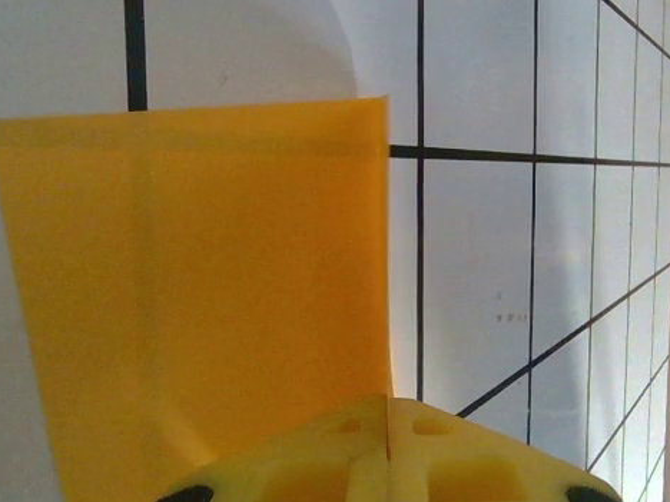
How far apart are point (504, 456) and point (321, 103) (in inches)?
3.97

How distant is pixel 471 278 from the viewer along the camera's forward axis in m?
0.22

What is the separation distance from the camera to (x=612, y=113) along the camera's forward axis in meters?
0.35

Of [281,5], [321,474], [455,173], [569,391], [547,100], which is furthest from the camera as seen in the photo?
[569,391]

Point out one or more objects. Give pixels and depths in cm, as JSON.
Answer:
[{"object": "paper", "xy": [188, 303], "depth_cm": 12.0}]

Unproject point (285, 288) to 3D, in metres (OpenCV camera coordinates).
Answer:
(-0.012, 0.009, 0.139)

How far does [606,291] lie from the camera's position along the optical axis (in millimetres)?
370

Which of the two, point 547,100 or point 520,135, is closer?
point 520,135

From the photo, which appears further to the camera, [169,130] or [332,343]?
[332,343]

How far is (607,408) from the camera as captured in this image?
0.39 meters

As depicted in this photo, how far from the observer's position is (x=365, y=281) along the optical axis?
0.528 ft

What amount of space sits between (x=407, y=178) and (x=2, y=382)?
0.12 meters

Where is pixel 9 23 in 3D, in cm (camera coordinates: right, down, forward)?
(-5.1, -3.6, 9.0)

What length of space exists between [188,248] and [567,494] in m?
0.08

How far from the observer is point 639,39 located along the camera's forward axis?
40.0 cm

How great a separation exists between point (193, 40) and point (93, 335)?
0.199ft

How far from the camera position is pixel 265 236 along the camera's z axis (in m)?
0.13

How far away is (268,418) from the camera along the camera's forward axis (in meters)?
0.14
